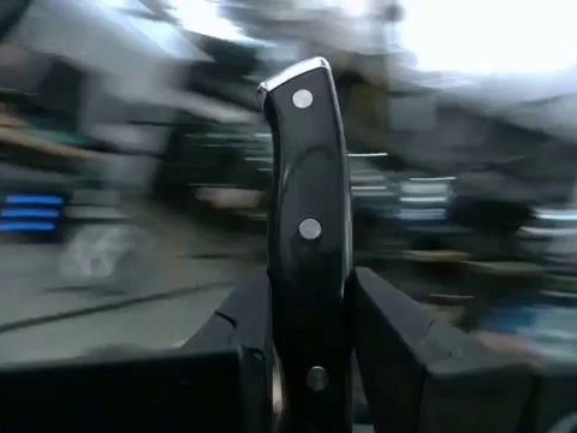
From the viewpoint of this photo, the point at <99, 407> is 0.036m away.
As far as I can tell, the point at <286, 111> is 0.109m from the camera.
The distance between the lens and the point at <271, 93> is 0.111m.
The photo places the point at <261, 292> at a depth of 0.086m.
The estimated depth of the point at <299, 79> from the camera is 0.111m.
